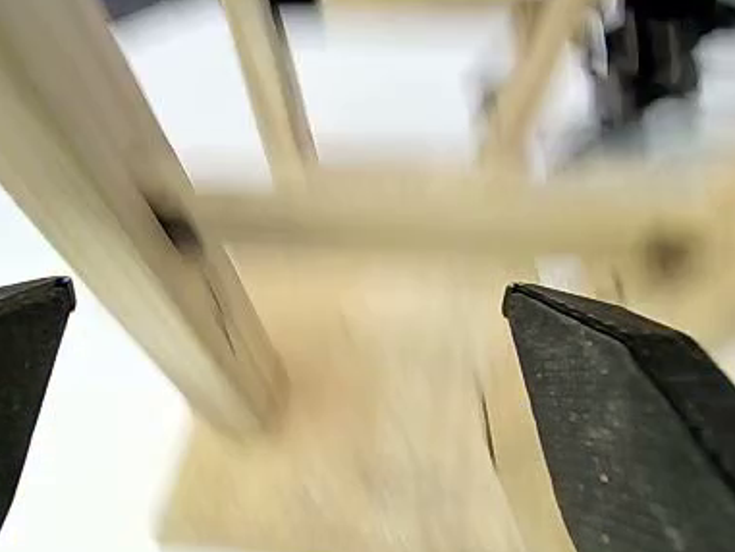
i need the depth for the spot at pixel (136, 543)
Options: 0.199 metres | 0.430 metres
0.199 metres
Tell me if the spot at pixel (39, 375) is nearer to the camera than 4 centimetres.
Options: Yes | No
No
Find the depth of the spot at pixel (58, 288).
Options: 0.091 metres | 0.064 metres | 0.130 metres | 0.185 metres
0.091 metres
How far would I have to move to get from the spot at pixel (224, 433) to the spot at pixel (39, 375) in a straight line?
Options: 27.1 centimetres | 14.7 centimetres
14.7 centimetres
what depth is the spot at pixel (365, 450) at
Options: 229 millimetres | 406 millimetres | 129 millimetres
229 millimetres
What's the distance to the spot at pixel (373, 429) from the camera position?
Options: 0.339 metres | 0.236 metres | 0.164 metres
0.236 metres
